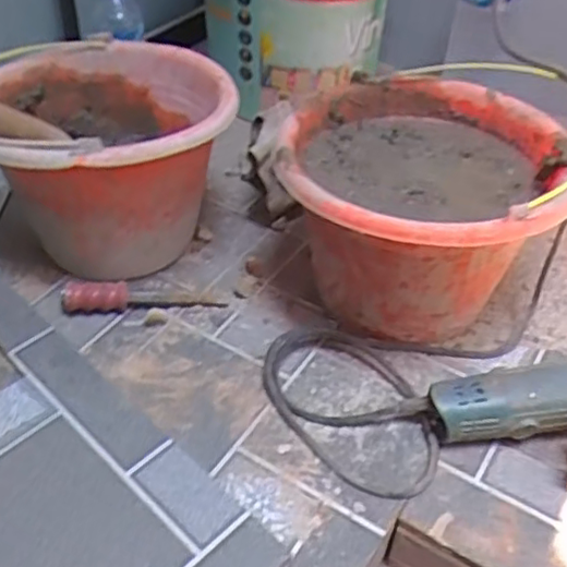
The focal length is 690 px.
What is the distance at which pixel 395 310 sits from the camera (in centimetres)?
69.4

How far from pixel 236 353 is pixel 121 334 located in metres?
0.128

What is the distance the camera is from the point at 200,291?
78.4 centimetres

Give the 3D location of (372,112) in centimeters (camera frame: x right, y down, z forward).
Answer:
(9.9, -19.2, 77.9)

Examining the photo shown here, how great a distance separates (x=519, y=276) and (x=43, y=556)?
0.599m

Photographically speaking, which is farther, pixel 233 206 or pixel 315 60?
pixel 315 60

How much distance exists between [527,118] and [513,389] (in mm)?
299

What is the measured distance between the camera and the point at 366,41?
1047 millimetres

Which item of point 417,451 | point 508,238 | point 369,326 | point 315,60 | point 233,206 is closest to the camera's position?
point 508,238

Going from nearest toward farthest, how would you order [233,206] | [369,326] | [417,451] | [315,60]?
1. [417,451]
2. [369,326]
3. [233,206]
4. [315,60]

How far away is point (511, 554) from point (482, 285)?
0.247 meters

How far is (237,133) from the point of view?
42.59 inches

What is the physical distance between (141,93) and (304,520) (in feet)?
1.830

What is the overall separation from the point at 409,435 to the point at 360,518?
0.102 meters

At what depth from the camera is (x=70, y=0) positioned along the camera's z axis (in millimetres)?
1034

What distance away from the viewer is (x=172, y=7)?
3.974 ft

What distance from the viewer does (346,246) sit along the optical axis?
0.629 metres

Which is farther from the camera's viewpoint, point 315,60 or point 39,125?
point 315,60

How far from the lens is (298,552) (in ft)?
1.859

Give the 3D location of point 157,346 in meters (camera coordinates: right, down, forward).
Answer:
(-0.135, 0.067, 0.727)

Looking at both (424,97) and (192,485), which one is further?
(424,97)

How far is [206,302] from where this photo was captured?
773mm

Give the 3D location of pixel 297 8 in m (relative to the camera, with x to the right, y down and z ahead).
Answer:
(0.018, -0.376, 0.942)
